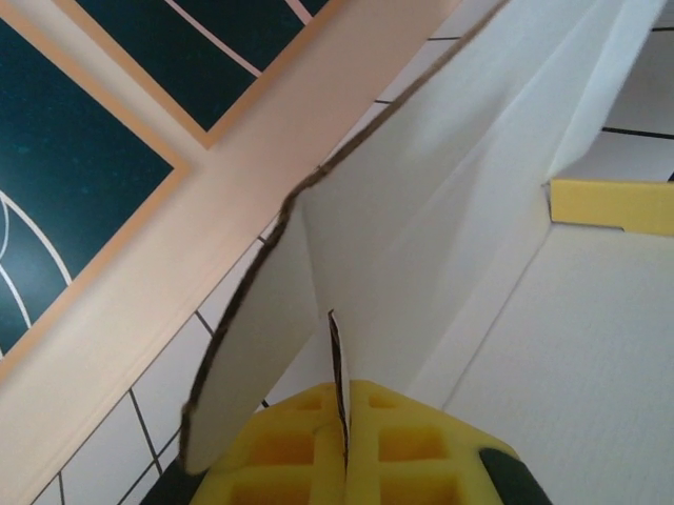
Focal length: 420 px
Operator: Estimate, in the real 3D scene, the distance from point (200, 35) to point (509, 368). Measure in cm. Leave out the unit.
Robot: 34.1
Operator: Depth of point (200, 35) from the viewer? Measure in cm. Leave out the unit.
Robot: 34.2
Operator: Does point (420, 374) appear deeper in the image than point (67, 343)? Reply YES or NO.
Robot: NO
